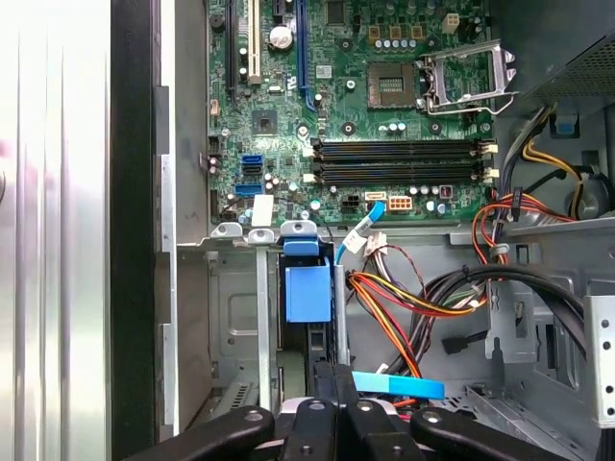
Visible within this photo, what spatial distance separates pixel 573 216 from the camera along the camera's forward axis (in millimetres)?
310

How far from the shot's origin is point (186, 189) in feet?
0.92

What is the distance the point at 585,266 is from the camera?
0.743ft

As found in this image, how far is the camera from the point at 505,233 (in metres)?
0.31

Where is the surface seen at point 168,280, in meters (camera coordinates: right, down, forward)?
(-0.064, 0.021, 0.174)

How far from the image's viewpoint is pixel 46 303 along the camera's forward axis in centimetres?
34.1

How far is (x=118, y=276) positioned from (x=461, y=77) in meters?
0.32

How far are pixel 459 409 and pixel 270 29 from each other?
359 millimetres

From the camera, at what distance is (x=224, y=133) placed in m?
0.33

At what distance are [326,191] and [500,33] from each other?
205mm

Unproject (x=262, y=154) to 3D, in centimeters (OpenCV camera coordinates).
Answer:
(-3.9, -7.1, 32.9)

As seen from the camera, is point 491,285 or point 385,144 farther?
point 385,144

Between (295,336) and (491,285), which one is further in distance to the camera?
(491,285)

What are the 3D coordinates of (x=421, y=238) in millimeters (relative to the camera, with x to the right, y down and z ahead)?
(101, 3, 338)

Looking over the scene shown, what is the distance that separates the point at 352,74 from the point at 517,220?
18.4cm

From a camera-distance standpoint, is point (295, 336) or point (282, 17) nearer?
point (295, 336)

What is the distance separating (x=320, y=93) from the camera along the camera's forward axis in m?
0.33

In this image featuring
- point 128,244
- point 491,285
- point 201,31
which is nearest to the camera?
point 128,244

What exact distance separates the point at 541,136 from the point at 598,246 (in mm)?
166

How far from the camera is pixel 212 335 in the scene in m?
0.33

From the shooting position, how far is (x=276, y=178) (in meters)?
0.33

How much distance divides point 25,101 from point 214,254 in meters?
0.23

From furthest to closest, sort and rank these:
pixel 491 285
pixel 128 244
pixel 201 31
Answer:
pixel 201 31 → pixel 491 285 → pixel 128 244
